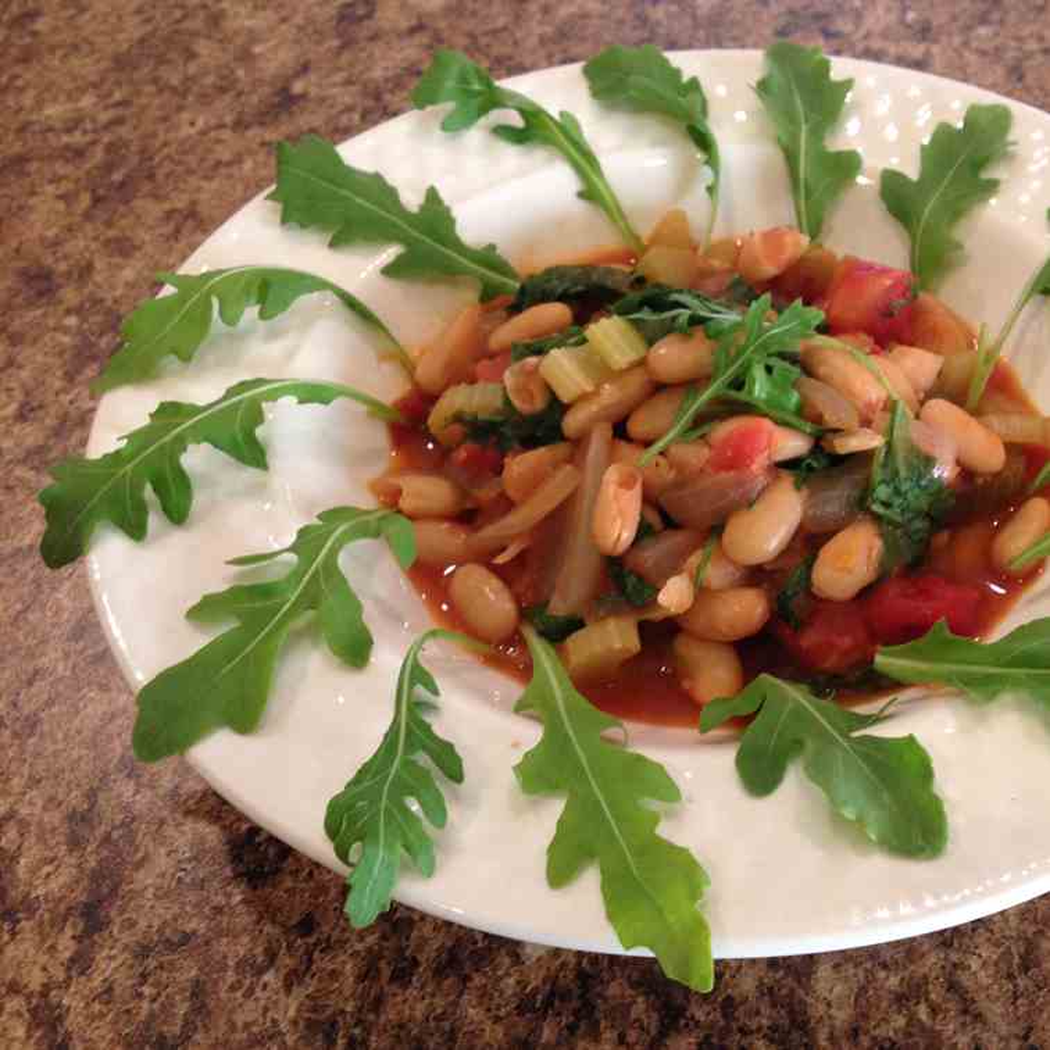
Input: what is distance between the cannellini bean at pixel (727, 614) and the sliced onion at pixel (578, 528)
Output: About 3.3 cm
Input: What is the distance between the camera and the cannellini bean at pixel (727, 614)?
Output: About 31.1 cm
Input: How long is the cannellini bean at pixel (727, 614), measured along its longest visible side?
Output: About 1.8 cm
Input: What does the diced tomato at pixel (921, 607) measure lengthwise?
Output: About 2.1 cm
